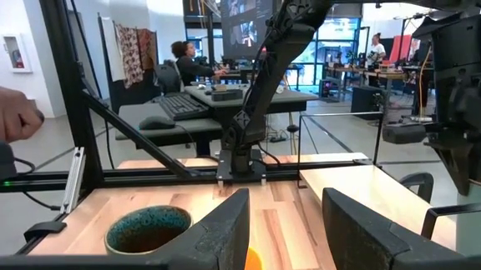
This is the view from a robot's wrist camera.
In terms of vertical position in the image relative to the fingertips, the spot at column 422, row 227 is further down.
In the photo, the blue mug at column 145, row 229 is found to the left of the gripper.
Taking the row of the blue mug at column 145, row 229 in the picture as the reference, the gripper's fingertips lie above it.
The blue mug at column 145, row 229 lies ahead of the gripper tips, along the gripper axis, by 21cm.
